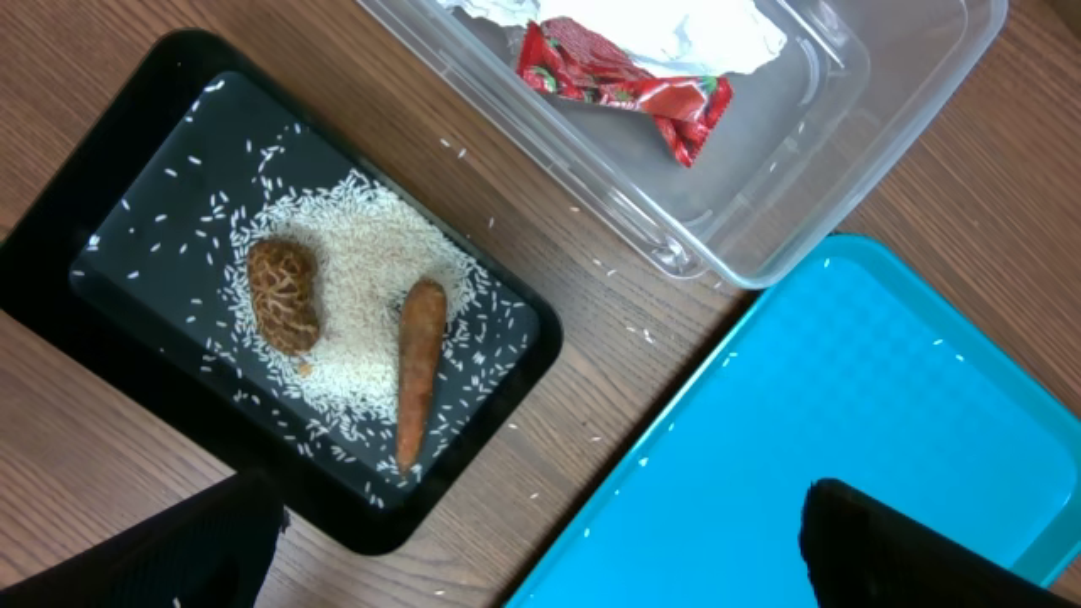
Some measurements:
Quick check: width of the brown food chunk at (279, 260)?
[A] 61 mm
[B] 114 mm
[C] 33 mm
[C]
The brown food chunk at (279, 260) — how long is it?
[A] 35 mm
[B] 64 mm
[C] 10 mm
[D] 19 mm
[B]
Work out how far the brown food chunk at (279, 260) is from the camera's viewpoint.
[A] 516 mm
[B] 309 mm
[B]
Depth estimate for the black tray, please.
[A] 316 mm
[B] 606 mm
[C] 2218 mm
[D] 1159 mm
[A]
